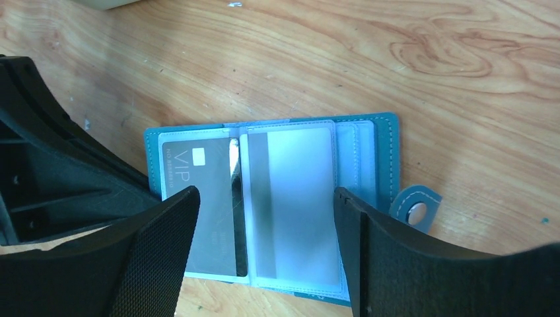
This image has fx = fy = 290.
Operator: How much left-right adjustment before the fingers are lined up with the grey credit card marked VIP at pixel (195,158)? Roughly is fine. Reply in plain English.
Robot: Estimate: 0.05 m left.
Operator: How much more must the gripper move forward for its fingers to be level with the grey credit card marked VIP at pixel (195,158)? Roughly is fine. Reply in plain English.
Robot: Around 0.03 m forward.
